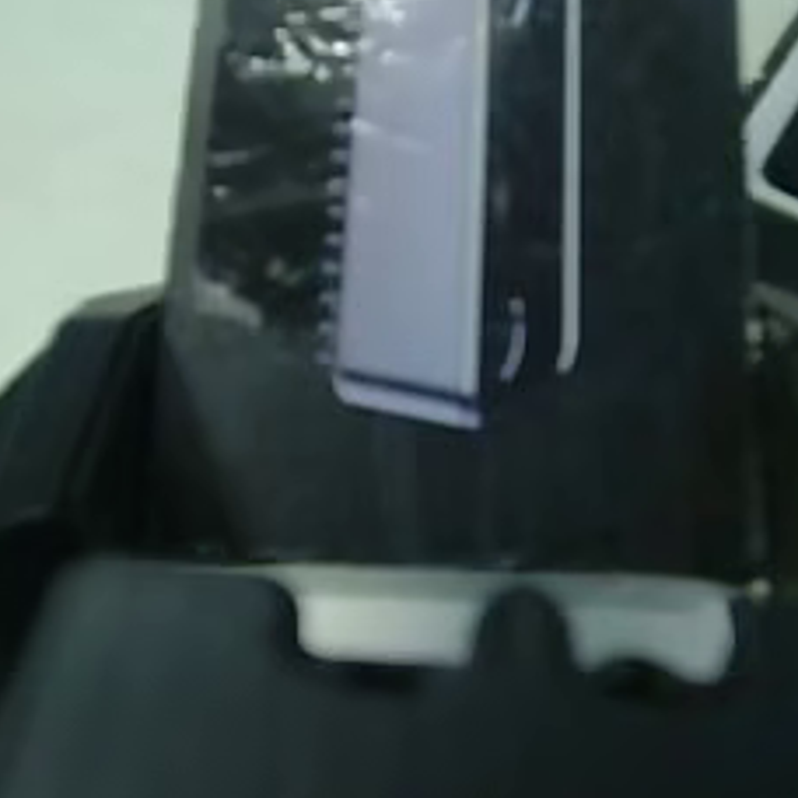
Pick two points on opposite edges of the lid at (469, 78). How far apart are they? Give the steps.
True size ≈ 5.8 cm
Endpoints: (190, 68), (739, 88)
Apparent size = √((739 - 190)² + (88 - 68)²) = 549 px
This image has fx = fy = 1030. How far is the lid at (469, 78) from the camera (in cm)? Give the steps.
Depth = focal length × true size / apparent size = 1030 × 5.8 / 549 = 10.9 cm
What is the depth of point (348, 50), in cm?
10.7
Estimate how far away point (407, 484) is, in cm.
9.6
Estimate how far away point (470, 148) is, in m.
0.103
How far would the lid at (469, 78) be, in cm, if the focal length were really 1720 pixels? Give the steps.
Depth = focal length × true size / apparent size = 1720 × 5.8 / 549 = 18.2 cm
